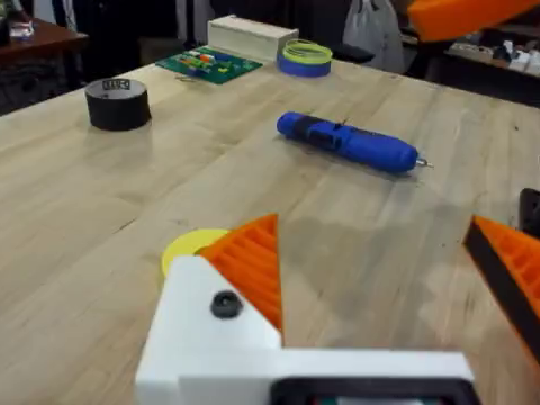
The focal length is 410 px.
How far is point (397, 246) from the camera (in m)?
0.44
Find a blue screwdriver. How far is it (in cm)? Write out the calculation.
Position in the image: (349, 142)
Endpoints: (345, 159), (354, 128)
Apparent size = sqrt((354 - 345)**2 + (159 - 128)**2) = 32 px
True size ~ 4.4 cm
Depth = focal length * true size / apparent size = 410 * 4.4 / 32 = 56.4 cm
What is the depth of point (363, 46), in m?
1.56
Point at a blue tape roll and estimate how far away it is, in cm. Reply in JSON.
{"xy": [306, 70], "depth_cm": 84.1}
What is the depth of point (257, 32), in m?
0.89
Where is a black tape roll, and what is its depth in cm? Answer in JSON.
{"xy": [119, 104], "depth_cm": 56.2}
